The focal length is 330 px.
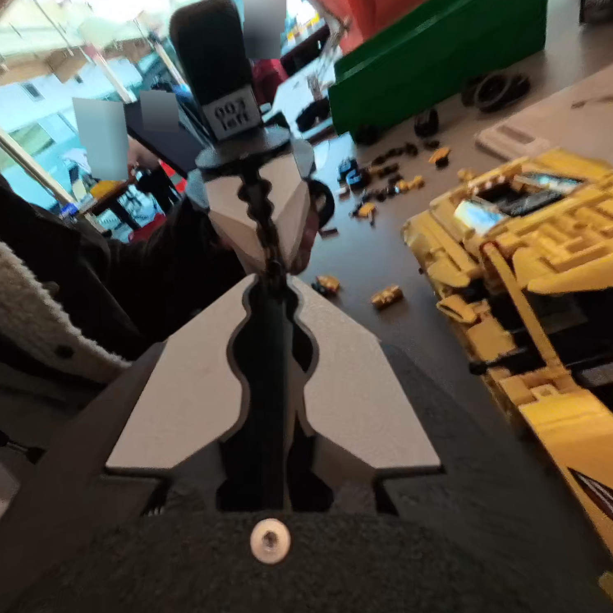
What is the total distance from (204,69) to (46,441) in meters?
0.313

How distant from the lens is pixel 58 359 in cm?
25.0

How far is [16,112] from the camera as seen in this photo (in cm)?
457.0

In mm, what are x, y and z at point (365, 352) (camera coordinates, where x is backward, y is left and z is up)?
(-93, -16, -13)

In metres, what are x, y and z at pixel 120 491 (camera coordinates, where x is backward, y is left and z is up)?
(-0.056, 0.034, -0.034)

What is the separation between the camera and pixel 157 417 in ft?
0.230

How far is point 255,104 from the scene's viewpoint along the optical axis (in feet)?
0.812

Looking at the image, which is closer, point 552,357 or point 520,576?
point 520,576

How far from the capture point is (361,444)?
0.224 ft

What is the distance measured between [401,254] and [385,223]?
6.6cm

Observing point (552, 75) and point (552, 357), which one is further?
point (552, 75)

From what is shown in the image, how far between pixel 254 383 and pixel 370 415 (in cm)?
19.7

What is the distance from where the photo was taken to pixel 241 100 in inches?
9.47

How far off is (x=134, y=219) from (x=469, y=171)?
3969 mm

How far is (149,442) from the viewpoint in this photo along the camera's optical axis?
0.212 feet

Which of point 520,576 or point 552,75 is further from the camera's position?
point 552,75

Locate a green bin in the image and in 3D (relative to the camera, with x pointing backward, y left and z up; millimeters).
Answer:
(437,55), at (-481, -176, 342)

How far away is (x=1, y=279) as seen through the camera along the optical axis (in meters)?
0.225
